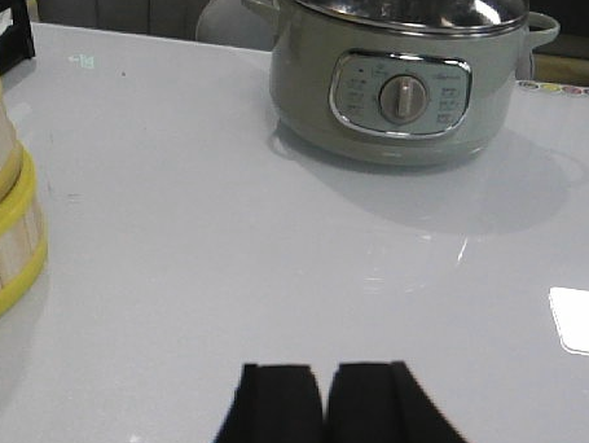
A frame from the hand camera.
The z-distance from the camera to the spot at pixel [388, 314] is 440 mm.
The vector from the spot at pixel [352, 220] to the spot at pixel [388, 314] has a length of 119 mm.
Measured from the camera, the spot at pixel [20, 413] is 360 mm away.
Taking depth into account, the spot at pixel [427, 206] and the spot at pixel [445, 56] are 129 mm apart.
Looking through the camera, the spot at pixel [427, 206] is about 565 mm away.
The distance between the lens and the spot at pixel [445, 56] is 534 mm.
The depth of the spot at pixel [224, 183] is 576 mm.
